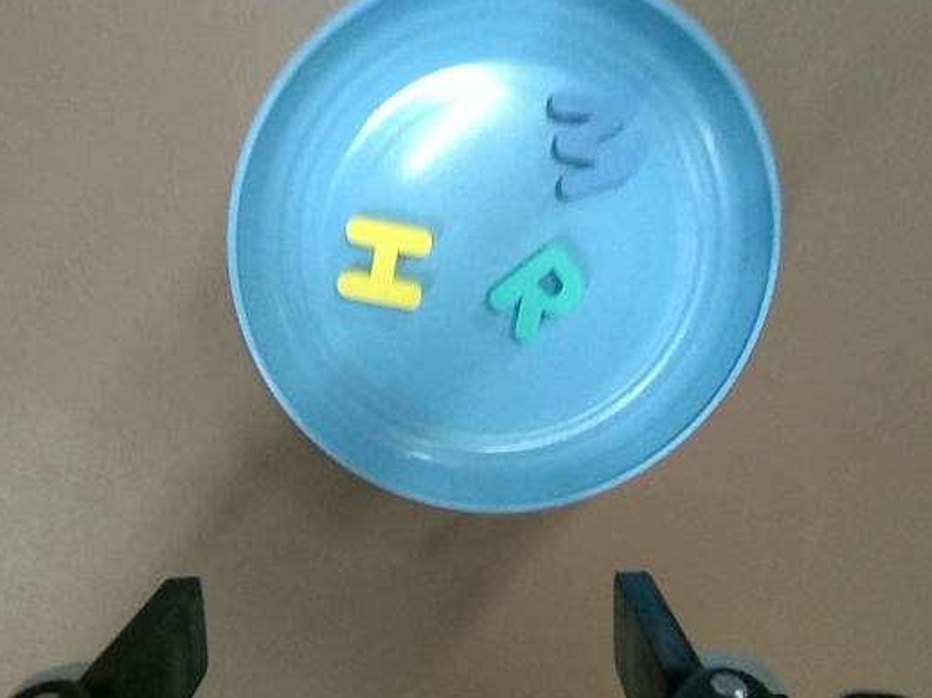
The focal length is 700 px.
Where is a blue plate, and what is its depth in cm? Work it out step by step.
Location: (294, 373)
Opposite edges: (304, 432), (702, 34)
Span in the image = √((702 - 304)² + (432 - 34)²) = 563 px
True span ≈ 19.6 cm
Distance = focal length × true span / span in the image = 700 × 19.6 / 563 = 24.4 cm
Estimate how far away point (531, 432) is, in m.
0.282
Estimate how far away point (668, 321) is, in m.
0.277
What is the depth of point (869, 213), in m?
0.281
